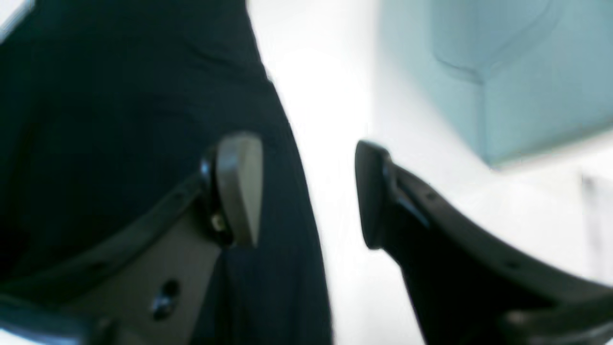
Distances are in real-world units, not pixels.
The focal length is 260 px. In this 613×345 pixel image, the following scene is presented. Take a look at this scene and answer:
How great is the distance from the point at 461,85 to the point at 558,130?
0.106m

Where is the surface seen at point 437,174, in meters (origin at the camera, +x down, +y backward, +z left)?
(0.001, -0.257, -0.128)

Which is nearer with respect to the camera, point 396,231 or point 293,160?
point 396,231

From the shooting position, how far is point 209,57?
0.795 feet

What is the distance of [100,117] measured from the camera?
8.06 inches

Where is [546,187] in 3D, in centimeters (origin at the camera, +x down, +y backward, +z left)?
(1.5, -27.8, -25.6)

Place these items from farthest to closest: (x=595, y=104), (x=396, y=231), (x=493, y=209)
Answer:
(x=493, y=209)
(x=595, y=104)
(x=396, y=231)

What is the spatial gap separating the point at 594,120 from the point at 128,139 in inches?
13.31

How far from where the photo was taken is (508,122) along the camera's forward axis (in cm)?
25.1

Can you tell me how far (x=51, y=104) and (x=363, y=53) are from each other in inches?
11.08

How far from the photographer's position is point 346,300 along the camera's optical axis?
0.710ft

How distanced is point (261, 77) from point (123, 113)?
11.8cm

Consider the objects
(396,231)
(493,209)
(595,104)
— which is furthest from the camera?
(493,209)

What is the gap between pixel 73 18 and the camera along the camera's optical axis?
9.16 inches

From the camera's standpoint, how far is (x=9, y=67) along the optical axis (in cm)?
21.4

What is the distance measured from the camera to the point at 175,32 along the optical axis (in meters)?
0.244

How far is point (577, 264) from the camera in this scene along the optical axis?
0.263 m

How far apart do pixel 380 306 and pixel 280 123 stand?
179mm

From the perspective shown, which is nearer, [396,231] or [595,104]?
[396,231]

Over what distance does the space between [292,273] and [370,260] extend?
0.069m

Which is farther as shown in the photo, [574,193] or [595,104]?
[574,193]

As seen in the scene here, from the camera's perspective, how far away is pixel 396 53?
280mm

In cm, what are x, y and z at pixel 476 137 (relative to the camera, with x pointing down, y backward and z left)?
(-3.8, -27.5, -17.8)
